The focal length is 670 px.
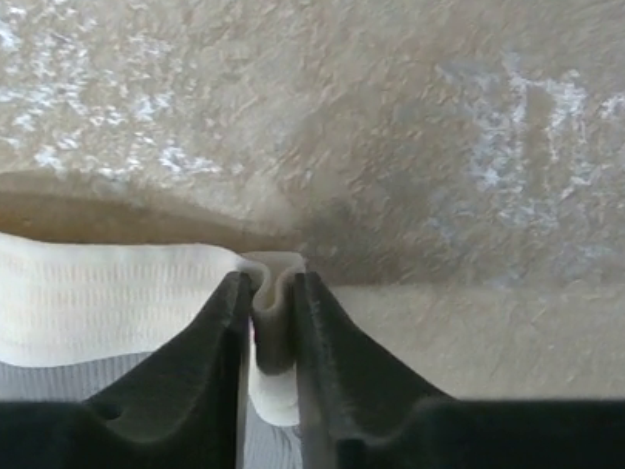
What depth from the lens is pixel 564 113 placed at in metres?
0.127

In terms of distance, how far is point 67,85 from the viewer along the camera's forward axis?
0.140 metres

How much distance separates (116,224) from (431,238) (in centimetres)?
7.3

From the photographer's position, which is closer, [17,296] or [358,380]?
[358,380]

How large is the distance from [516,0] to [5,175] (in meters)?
0.117

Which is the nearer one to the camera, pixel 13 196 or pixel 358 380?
pixel 358 380

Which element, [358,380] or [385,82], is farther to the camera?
[385,82]

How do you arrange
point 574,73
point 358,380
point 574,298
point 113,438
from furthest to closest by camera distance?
point 574,298 → point 574,73 → point 358,380 → point 113,438

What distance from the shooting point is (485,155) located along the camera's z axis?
13.4 cm

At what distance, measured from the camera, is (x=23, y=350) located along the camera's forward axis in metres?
0.157

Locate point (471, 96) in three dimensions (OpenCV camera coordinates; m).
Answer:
(0.030, -0.026, 0.129)

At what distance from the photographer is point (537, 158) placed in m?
0.133

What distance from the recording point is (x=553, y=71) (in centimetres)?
12.4

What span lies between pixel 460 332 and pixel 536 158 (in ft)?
0.151

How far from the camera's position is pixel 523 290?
14.9 cm

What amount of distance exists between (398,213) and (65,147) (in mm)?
76

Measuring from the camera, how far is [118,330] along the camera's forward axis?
15.6cm

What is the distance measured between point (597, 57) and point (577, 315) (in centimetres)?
5.8

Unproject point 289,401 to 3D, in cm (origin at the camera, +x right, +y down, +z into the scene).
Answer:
(-0.6, 3.9, 15.6)

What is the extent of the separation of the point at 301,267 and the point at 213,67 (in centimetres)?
4.8

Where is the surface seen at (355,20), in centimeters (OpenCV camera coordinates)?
(0.8, -4.0, 12.4)

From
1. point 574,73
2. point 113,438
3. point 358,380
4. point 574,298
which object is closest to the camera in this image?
point 113,438

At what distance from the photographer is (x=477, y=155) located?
134 millimetres
